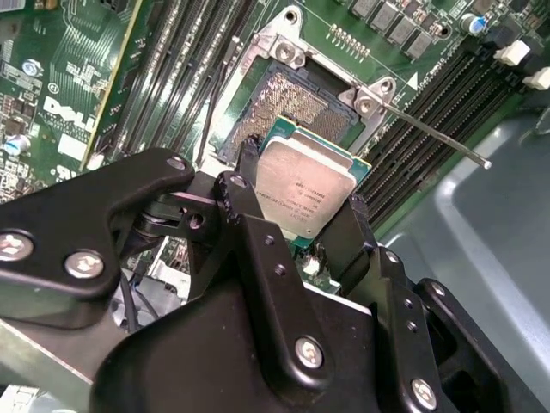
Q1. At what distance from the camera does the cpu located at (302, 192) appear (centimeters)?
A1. 14.6 cm.

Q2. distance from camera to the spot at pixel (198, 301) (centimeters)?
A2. Approximately 7.1 cm.

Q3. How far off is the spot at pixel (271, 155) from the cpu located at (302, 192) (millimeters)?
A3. Around 22 mm, point to point.

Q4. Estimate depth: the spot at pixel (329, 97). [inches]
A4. It's 6.5 in away.

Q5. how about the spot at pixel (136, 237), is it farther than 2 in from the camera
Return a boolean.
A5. True

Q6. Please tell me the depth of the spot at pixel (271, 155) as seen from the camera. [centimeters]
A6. 13.7 cm from the camera.

